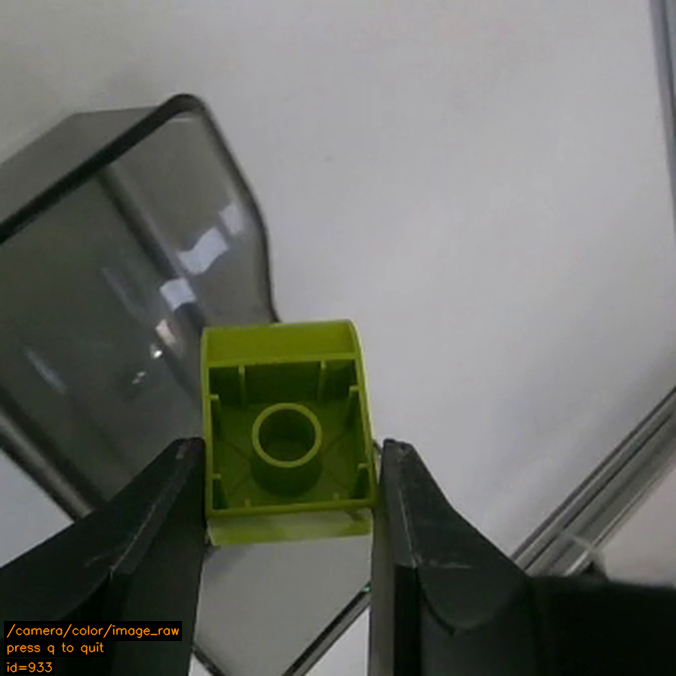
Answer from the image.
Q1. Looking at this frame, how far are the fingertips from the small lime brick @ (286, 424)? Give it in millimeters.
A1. 10 millimetres.

